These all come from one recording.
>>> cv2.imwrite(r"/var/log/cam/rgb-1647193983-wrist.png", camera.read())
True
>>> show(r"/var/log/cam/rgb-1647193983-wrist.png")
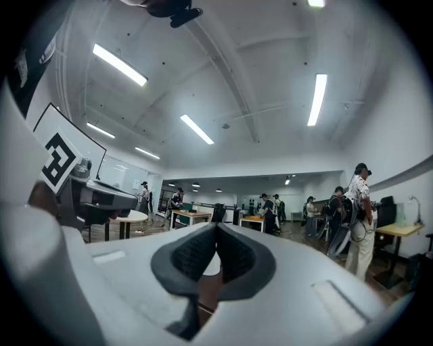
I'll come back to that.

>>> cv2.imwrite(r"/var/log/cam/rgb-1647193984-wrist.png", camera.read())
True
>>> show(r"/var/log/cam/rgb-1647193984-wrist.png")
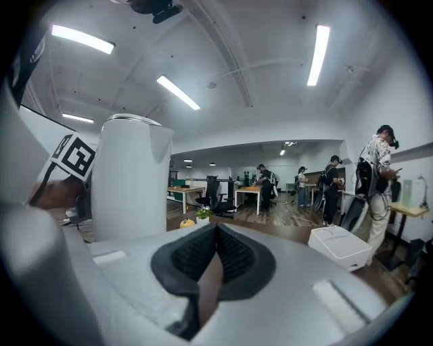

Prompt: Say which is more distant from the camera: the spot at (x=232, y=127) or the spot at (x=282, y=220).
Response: spot at (x=232, y=127)

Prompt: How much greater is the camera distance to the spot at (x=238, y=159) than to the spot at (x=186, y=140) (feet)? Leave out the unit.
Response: 6.1

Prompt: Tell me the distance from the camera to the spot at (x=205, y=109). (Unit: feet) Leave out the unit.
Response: 11.2

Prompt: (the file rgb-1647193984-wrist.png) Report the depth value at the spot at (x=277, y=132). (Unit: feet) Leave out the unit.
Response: 8.3

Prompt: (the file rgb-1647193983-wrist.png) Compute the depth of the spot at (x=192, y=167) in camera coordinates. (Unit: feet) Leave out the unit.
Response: 15.5

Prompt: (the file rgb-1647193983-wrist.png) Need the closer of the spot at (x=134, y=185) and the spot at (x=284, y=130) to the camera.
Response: spot at (x=284, y=130)

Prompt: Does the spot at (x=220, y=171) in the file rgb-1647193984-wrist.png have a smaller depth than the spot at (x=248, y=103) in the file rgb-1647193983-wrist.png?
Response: no

